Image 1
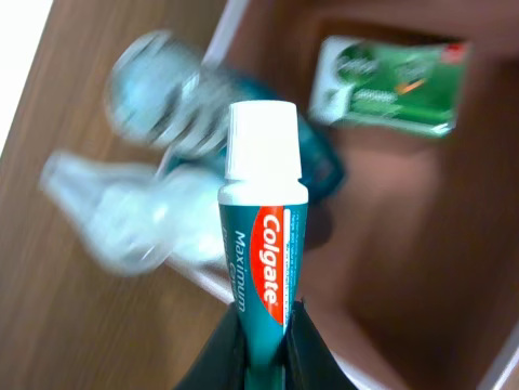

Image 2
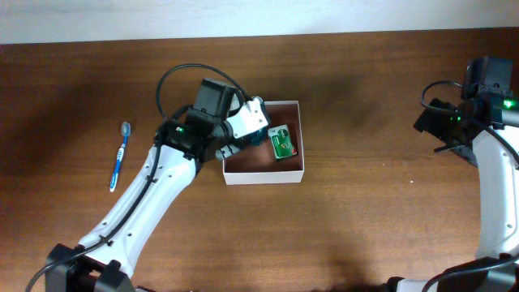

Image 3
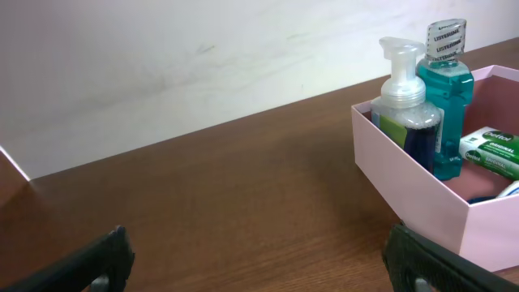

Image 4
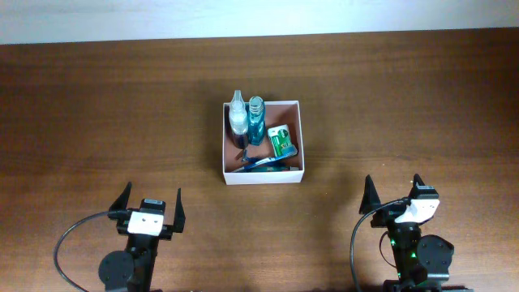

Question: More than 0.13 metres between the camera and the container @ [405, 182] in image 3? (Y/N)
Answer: Y

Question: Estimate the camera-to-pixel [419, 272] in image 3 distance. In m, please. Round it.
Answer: Around 0.08 metres

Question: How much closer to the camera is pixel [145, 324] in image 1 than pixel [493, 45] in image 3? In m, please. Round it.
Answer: 0.30 metres

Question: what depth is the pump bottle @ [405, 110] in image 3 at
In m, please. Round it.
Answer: Around 0.27 metres

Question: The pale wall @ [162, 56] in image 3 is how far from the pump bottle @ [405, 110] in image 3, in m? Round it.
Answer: Around 0.47 metres

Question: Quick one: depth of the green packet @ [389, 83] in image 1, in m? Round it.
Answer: Around 0.21 metres

